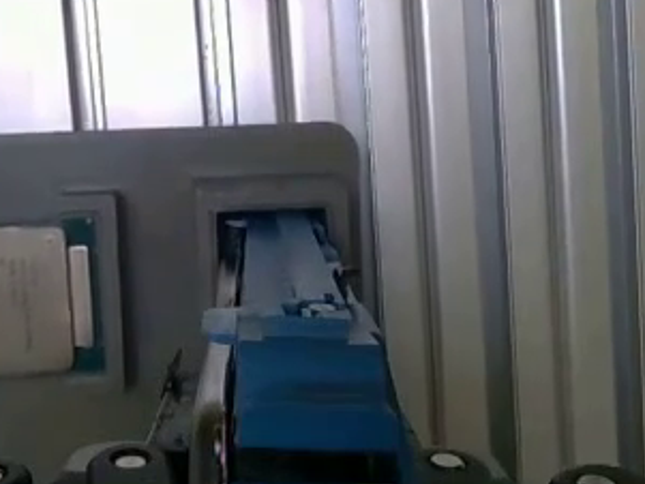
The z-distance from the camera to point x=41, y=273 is 9 in.
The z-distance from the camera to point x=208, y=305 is 10 in.
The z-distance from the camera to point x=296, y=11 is 10 in.
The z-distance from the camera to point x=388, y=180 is 10 in.
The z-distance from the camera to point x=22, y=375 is 10 in.
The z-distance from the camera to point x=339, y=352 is 5 in.
